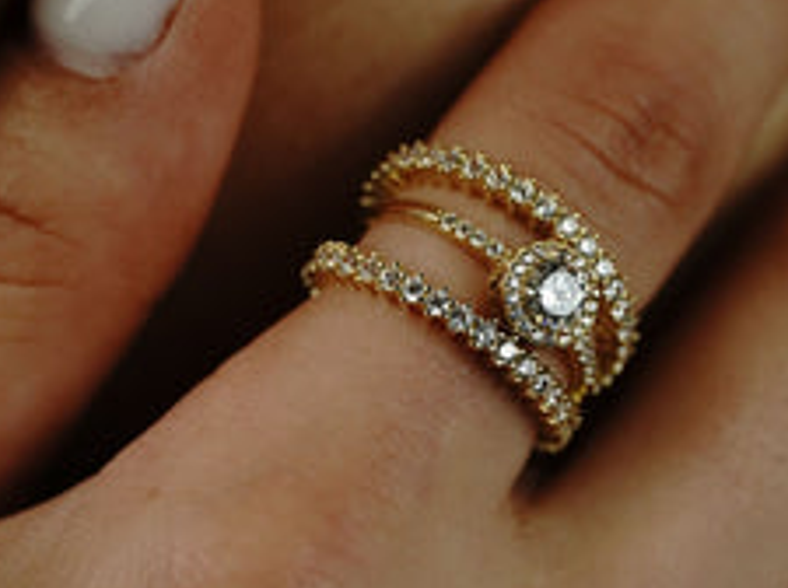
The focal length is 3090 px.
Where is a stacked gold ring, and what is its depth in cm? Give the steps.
Position in the image: (523, 278)
Edge pixels: (369, 176), (618, 376)
Span in the image = sqrt((618 - 369)^2 + (376 - 176)^2) = 319 px
Physical span ≈ 2.2 cm
Distance = focal length * physical span / span in the image = 3090 * 2.2 / 319 = 21.3 cm
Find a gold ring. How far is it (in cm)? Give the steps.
Position in the image: (457, 323)
Edge pixels: (327, 243), (579, 418)
Span in the image = sqrt((579 - 327)^2 + (418 - 243)^2) = 307 px
Physical span ≈ 2.1 cm
Distance = focal length * physical span / span in the image = 3090 * 2.1 / 307 = 21.1 cm
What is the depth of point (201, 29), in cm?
20.1
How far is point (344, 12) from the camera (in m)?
0.215
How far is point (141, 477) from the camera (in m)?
0.204
